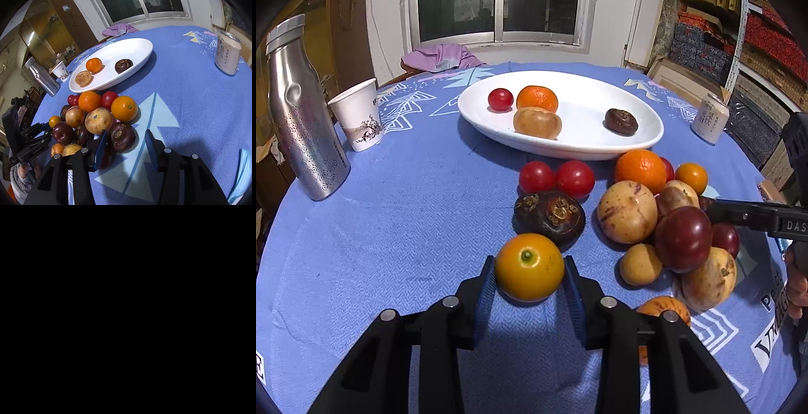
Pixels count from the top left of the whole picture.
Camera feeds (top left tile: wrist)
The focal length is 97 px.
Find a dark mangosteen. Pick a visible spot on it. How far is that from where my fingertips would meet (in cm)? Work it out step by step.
Where the fingertips would meet: at (127, 134), depth ~ 12.9 cm
Dark mangosteen: at (122, 136), depth ~ 11.7 cm
Forward = object depth - fingertip depth = 11.7 - 12.9 = -1.2 cm
Right of the fingertips ~ -0.7 cm
Down from the fingertips ~ -0.1 cm
Straight-line distance = sqrt(forward**2 + right**2 + down**2) = sqrt((-1.2)**2 + (-0.7)**2 + (-0.1)**2) = 1.4 cm
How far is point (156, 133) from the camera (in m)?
0.122
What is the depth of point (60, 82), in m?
0.391
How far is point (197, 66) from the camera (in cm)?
15.8
